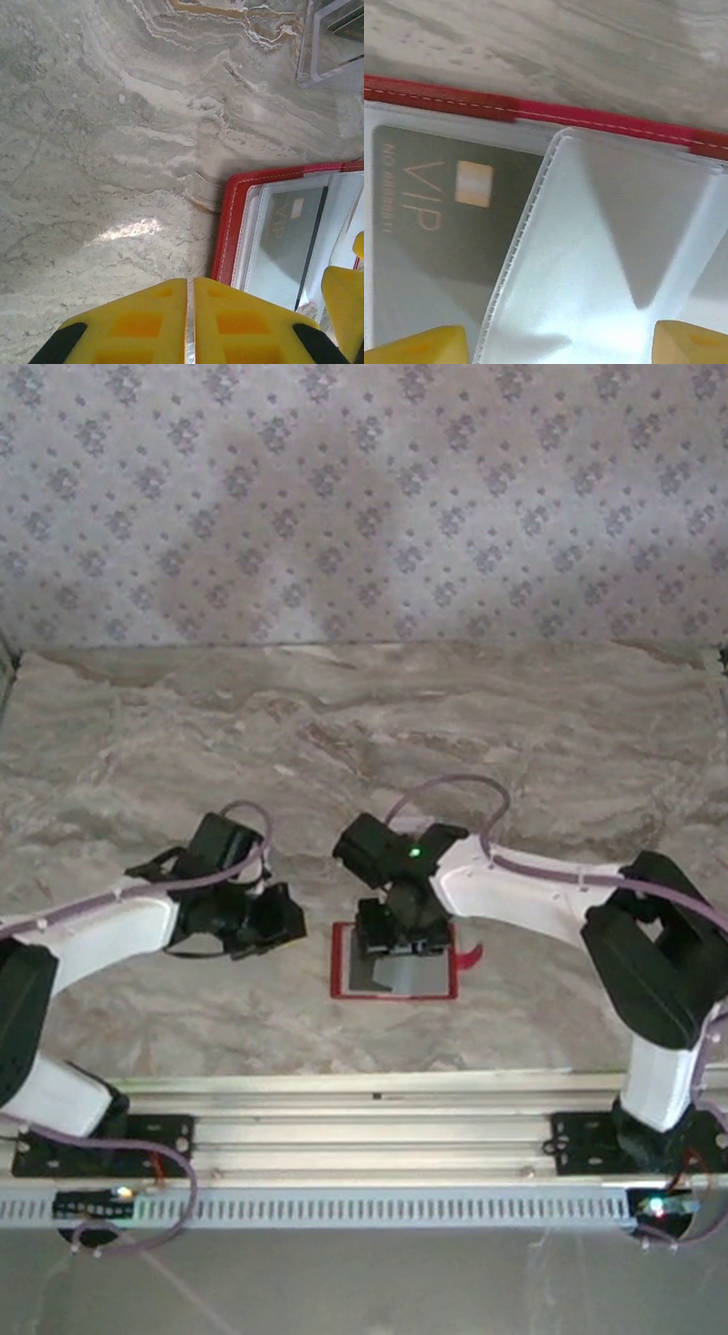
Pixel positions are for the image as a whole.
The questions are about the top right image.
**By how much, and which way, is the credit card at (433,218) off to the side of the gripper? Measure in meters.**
left: 0.034

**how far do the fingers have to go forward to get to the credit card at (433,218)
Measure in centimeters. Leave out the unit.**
2.9

